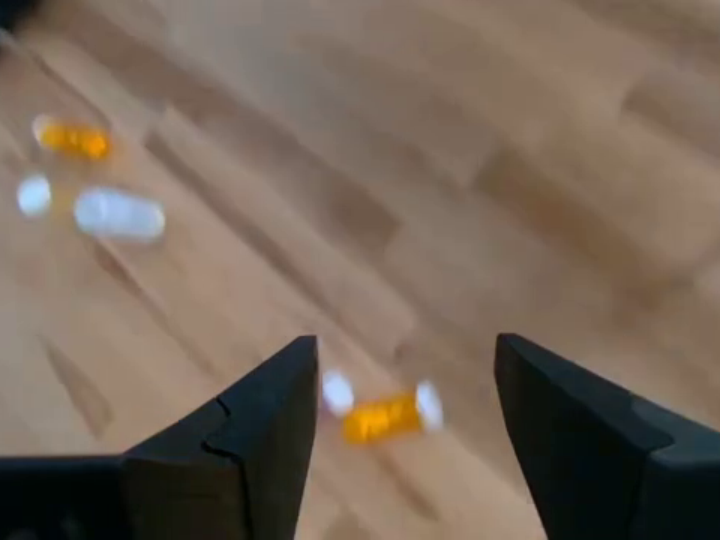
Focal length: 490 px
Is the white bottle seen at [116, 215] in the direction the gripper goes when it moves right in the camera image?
No
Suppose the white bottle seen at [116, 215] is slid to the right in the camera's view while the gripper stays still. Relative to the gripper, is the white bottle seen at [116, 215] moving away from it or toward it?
Toward it
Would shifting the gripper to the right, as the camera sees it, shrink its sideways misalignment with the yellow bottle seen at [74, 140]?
No
